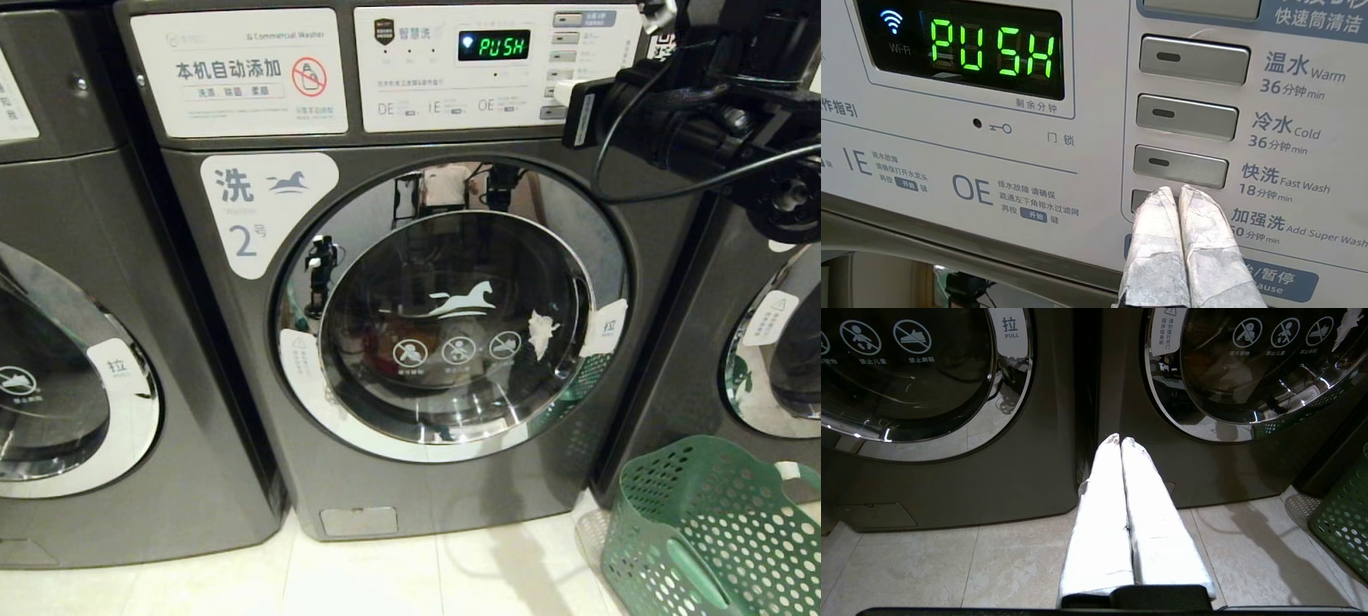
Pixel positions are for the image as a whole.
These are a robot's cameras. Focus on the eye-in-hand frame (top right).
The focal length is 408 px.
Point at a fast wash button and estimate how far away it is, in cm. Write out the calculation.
Position in the image: (1180, 166)
Edges: (1133, 159), (1226, 175)
Apparent size = √((1226 − 1133)² + (175 − 159)²) = 94 px
Actual size ≈ 2.9 cm
Depth = focal length × actual size ÷ apparent size = 408 × 2.9 ÷ 94 = 12.6 cm
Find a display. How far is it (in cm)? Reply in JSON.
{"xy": [992, 47], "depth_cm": 12.1}
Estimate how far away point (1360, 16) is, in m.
0.092
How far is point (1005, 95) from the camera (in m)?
0.128
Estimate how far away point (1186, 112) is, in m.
0.114
